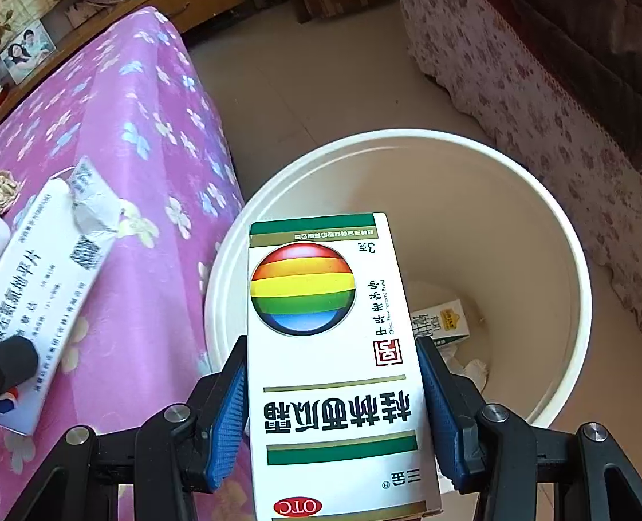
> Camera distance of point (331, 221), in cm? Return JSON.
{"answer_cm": 12.2}
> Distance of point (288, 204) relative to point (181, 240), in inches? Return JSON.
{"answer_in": 3.8}
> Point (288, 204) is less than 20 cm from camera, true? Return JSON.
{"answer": false}
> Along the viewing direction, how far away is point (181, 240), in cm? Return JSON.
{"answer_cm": 24.4}
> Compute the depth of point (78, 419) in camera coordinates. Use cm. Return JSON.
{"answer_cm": 13.3}
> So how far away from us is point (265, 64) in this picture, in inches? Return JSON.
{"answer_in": 41.5}
